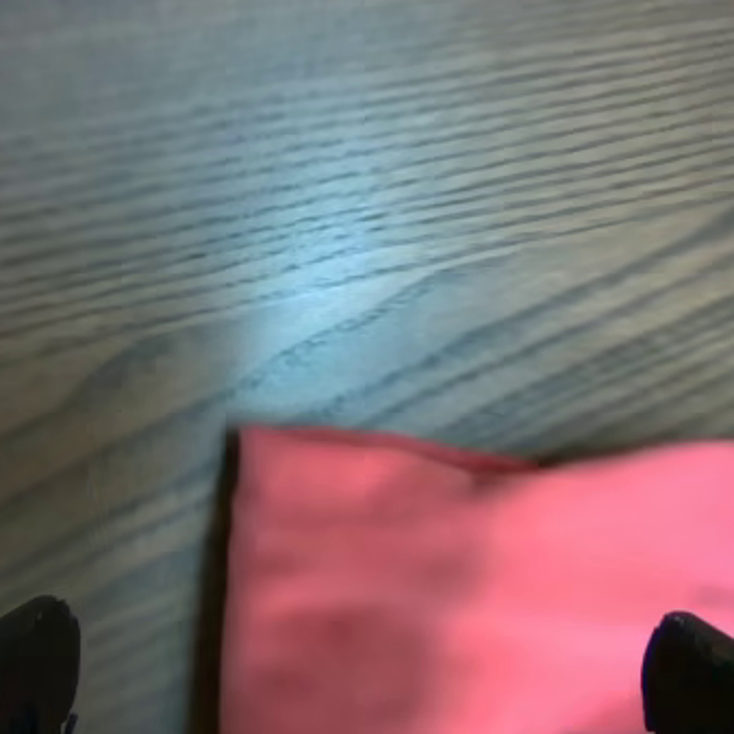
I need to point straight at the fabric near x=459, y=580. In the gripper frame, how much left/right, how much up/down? 1.0 inches right, then 2.2 inches down
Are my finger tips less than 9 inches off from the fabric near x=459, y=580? Yes
